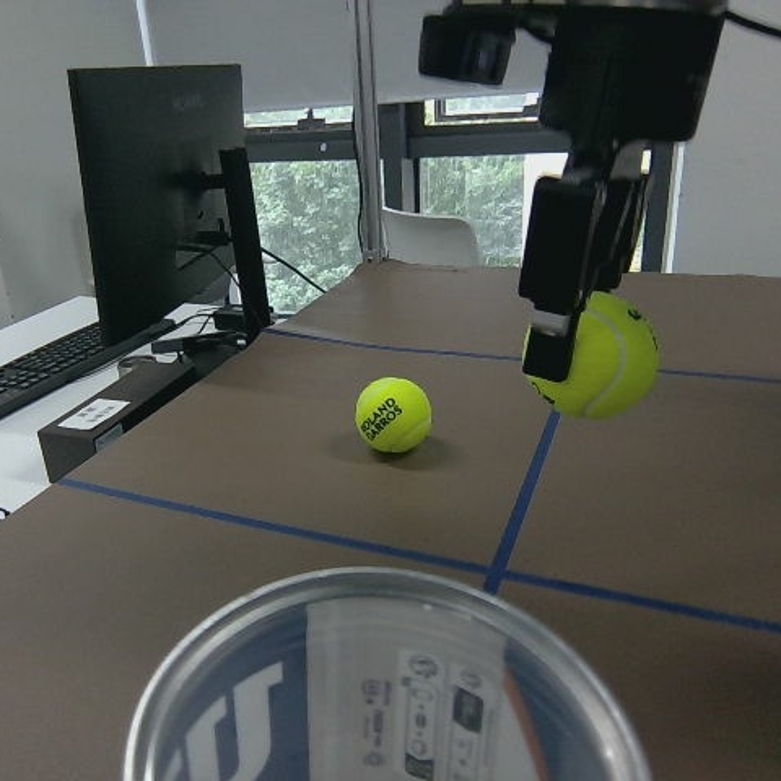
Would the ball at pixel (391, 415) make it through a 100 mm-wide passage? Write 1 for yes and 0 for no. 1
